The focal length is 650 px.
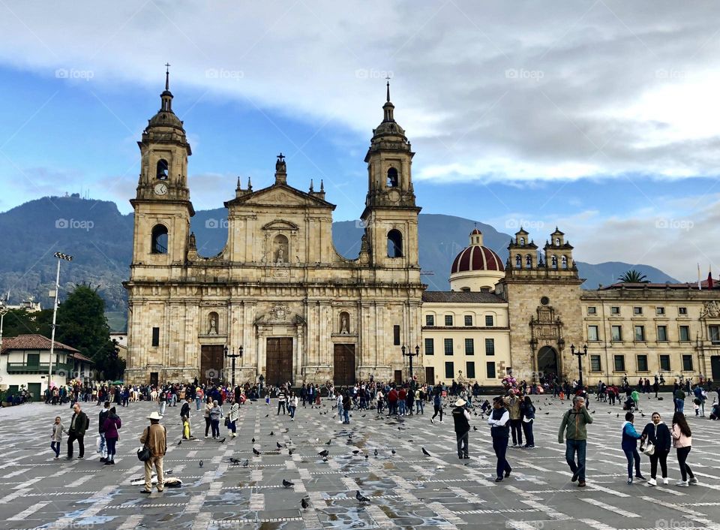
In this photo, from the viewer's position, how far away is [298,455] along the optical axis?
61.6 ft

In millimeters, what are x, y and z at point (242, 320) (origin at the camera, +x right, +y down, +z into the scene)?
(-10503, 5000, 57719)

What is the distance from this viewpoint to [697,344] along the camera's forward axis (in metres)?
66.8

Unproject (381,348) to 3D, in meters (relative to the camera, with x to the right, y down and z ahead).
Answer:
(1.95, 7.64, 58.94)

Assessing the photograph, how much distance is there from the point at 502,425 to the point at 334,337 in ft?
148

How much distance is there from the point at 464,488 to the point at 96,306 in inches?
2782

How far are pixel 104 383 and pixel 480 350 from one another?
34.6m

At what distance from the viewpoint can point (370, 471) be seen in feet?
51.2

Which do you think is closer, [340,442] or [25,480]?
[25,480]

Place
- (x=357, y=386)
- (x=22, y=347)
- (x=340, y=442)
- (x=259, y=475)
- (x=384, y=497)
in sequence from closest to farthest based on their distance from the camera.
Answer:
(x=384, y=497) → (x=259, y=475) → (x=340, y=442) → (x=357, y=386) → (x=22, y=347)

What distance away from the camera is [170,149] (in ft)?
196

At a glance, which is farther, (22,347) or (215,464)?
(22,347)

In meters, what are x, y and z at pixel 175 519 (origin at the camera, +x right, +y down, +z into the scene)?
(-3.14, 4.33, 11.00)

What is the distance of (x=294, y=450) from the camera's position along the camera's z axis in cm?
1962

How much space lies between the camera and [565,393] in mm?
51000

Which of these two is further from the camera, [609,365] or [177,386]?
[609,365]

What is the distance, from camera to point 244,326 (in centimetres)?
5756

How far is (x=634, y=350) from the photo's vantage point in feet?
215

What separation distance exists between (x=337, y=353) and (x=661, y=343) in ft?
111

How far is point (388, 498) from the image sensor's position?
12.6m

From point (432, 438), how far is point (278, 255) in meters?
38.7

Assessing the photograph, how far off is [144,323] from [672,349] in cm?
5197

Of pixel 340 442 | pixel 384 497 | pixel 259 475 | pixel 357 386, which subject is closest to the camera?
pixel 384 497
